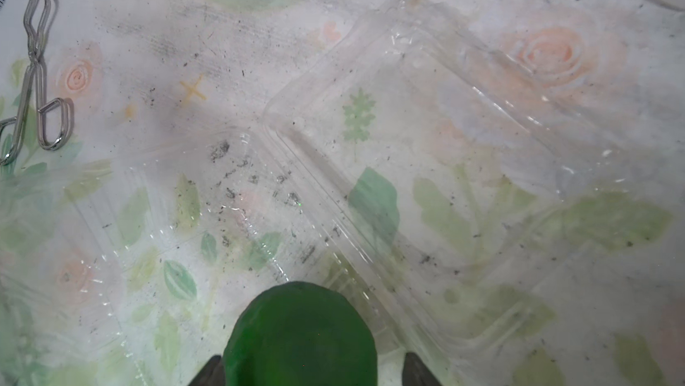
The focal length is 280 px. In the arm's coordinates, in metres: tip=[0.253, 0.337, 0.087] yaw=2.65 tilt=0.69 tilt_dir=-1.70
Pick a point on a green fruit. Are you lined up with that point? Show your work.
Green fruit: pixel (300, 352)
Going straight down, the gripper lands at: (324, 350)
Error right in the image ≈ -0.008 m
Error up in the image ≈ -0.001 m
Image right, in the arm's axes = (cos(yaw), sin(yaw)) = (cos(2.65), sin(2.65)) = (-0.882, 0.472)
Image up, in the arm's axes = (-sin(yaw), cos(yaw)) = (-0.472, -0.882)
Move = error right * image right + error up * image up = -0.008 * (-0.882, 0.472) + (-0.001) * (-0.472, -0.882) = (0.008, -0.003) m
New position = tip + move = (0.253, 0.337) + (0.008, -0.003) = (0.261, 0.334) m
Distance to move = sqrt(0.008^2 + (-0.003)^2) = 0.009 m
Lined up (within 0.02 m)? 0.009 < 0.02, so yes
